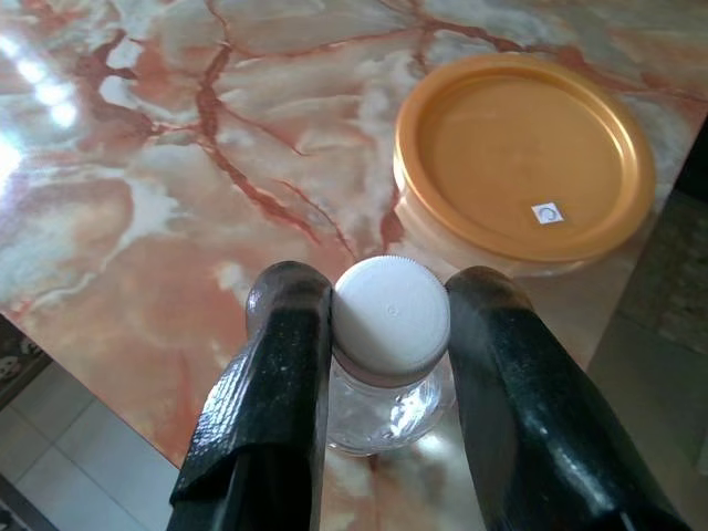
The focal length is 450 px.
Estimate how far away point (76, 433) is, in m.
0.88
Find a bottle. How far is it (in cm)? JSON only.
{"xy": [392, 387], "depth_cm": 10.0}
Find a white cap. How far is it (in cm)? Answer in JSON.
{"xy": [389, 303], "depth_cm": 9.6}
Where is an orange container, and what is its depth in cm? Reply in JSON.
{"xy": [524, 168], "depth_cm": 22.1}
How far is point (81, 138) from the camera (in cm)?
27.9
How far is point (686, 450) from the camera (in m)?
0.88
